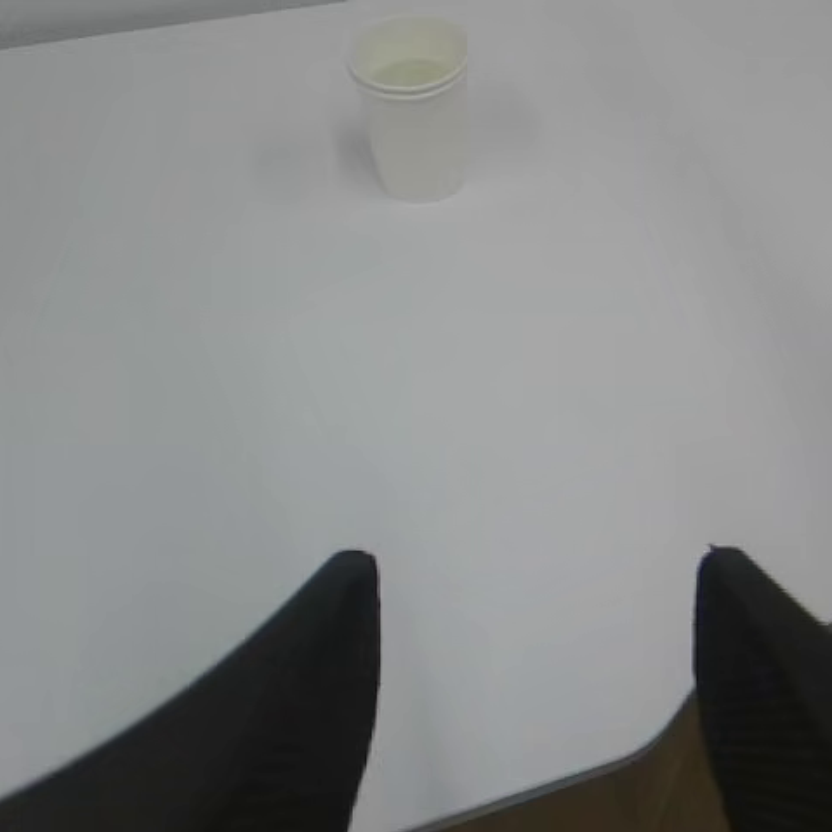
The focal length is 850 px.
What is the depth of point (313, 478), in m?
0.412
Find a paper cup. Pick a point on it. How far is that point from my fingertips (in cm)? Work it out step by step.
Where the fingertips would meet: pixel (538, 613), depth ≈ 12.0 cm
Paper cup: pixel (405, 59), depth ≈ 51.6 cm
Ahead = object depth − fingertip depth = 51.6 − 12.0 = 39.6 cm
Right of the fingertips ≈ -7.3 cm
Down from the fingertips ≈ -22.9 cm
Straight-line distance = √(ahead² + right² + down²) = √(39.6² + (-7.3)² + (-22.9)²) = 46.3 cm
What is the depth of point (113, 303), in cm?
48.1
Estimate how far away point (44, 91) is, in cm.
60.2
